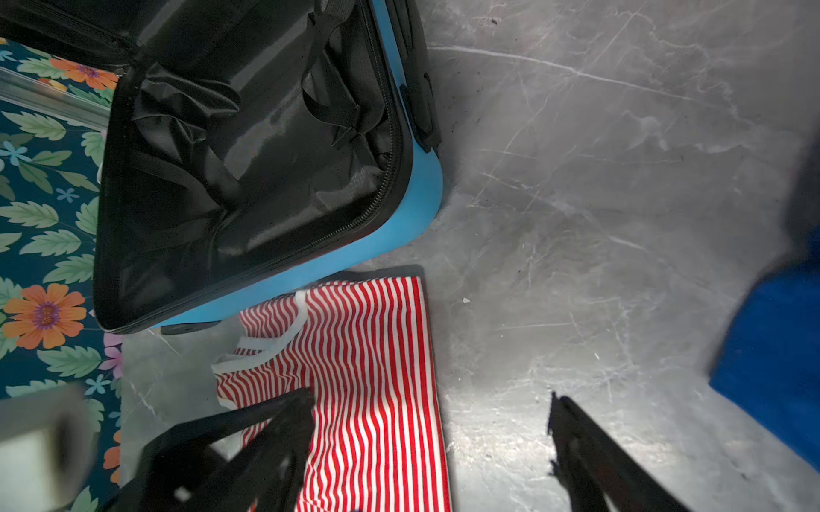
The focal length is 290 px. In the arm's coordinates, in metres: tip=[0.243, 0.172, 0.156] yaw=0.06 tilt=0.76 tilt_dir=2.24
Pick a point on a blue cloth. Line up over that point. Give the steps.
Blue cloth: pixel (764, 377)
Where the gripper would land: (513, 341)
Error right in the picture ≈ 0.133 m
Error up in the picture ≈ -0.009 m
Picture right, in the arm's axes = (cos(yaw), sin(yaw)) = (cos(0.06), sin(0.06)) = (0.998, 0.060)
Picture up, in the arm's axes = (-sin(yaw), cos(yaw)) = (-0.060, 0.998)
Move = error right * picture right + error up * picture up = 0.133 * (0.998, 0.060) + (-0.009) * (-0.060, 0.998) = (0.133, -0.001) m
Goal = tip + move = (0.243, 0.172) + (0.133, -0.001) = (0.376, 0.171) m
Distance to move = sqrt(0.133^2 + (-0.001)^2) = 0.133 m
Lined up before moving (within 0.02 m)? 0.133 >= 0.02, so no
